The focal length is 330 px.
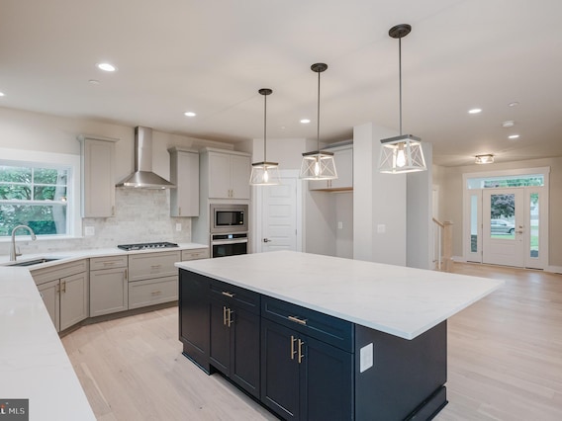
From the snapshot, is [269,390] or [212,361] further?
[212,361]

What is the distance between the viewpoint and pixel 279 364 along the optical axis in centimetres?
205

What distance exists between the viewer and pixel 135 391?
246 centimetres

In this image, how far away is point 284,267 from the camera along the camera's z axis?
2846 mm

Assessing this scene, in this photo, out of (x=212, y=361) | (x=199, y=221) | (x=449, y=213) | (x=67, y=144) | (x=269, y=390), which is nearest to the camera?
(x=269, y=390)

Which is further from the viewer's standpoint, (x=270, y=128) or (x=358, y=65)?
(x=270, y=128)

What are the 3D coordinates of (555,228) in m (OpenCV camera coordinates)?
(6.02, 0.40, 7.24)

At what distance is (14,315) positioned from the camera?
4.88 feet

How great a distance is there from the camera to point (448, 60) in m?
2.60

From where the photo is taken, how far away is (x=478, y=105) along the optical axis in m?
3.69

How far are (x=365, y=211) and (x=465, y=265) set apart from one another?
5.23 metres

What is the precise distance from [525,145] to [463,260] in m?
3.63

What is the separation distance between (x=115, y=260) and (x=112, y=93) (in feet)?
6.45

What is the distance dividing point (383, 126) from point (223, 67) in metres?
2.63

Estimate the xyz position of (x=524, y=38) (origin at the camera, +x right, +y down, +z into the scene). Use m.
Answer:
(1.67, -1.19, 2.26)

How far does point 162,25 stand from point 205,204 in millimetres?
3056

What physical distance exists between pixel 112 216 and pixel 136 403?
280 centimetres

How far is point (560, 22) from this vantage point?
6.85ft

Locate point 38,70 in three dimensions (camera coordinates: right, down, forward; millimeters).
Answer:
(-2077, -1197, 2767)

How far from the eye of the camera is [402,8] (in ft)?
6.35

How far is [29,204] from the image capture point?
3.97 meters

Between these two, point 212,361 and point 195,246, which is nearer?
point 212,361

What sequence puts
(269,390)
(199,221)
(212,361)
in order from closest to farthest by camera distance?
(269,390), (212,361), (199,221)
